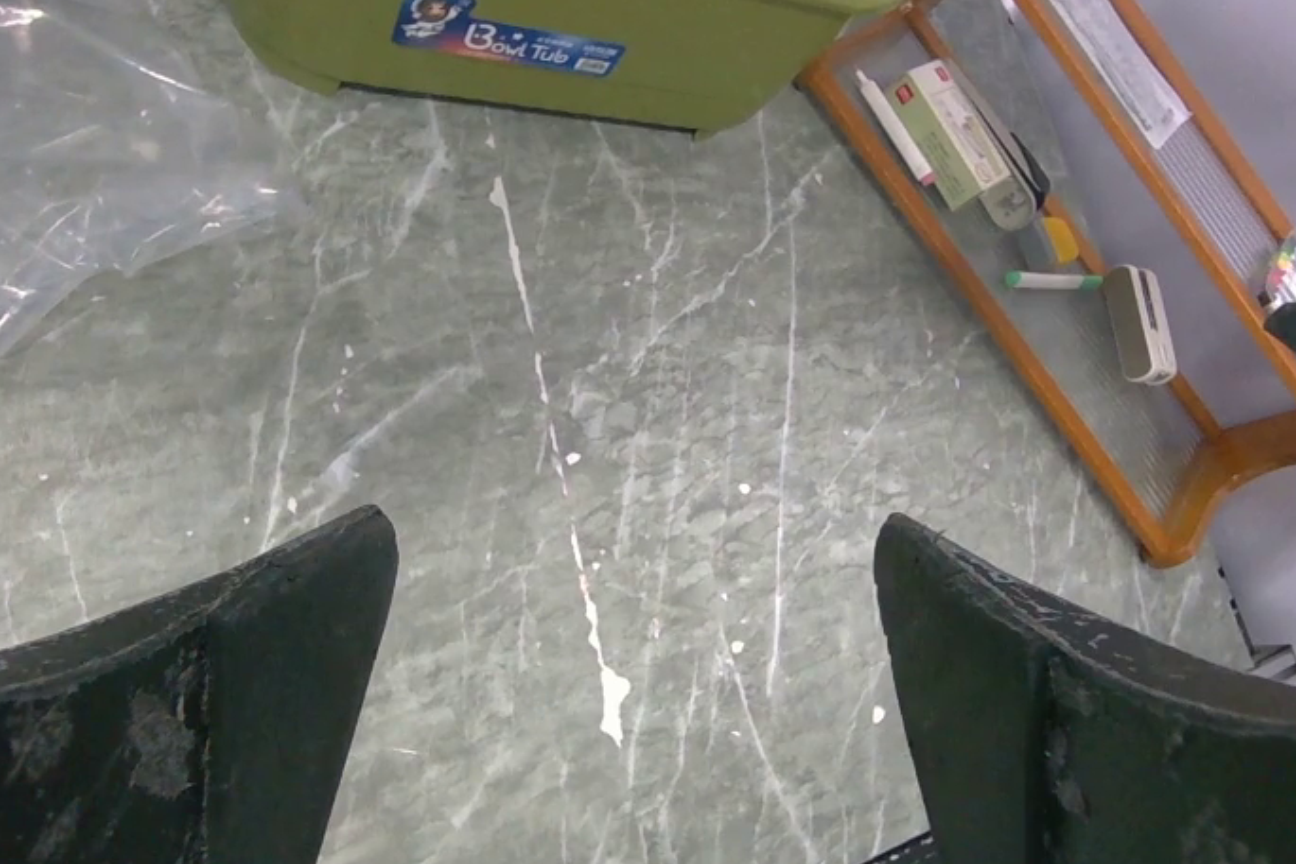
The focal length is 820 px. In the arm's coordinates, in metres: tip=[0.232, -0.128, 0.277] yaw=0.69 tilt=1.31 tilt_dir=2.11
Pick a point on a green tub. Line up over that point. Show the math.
Green tub: at (663, 46)
Where the gripper would land: (366, 655)
Gap right in the picture ≈ 0.093 m
Gap up in the picture ≈ 0.317 m
Picture right, in the arm's axes = (cos(yaw), sin(yaw)) = (cos(0.69), sin(0.69)) = (0.771, 0.637)
Picture up, in the arm's axes = (-sin(yaw), cos(yaw)) = (-0.637, 0.771)
Move = gap right × picture right + gap up × picture up = 0.093 × (0.771, 0.637) + 0.317 × (-0.637, 0.771) = (-0.130, 0.304) m
Target = tip + move = (0.232, -0.128) + (-0.130, 0.304) = (0.102, 0.176) m
Distance to move = √((-0.130)² + 0.304²) = 0.331 m
Lined up already (within 0.02 m)? 0.331 ≥ 0.02, so no
